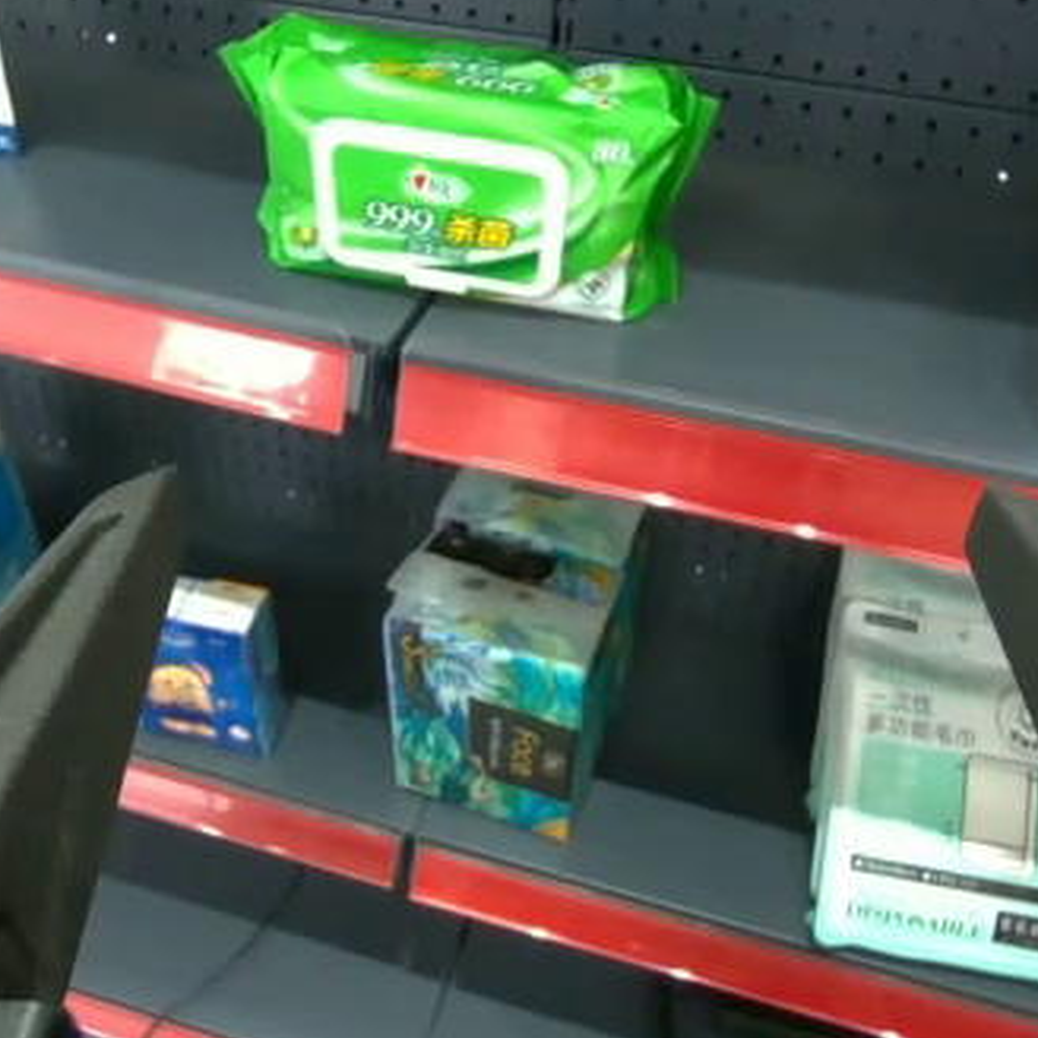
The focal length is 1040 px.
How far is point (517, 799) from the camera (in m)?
0.699
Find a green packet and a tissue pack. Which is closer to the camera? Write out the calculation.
Green packet: at (482, 166), depth ~ 43.7 cm
Tissue pack: at (213, 681), depth ~ 69.1 cm
Depths: 43.7 < 69.1
Closer: green packet
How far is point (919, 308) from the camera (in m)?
0.516
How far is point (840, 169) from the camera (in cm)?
62.1
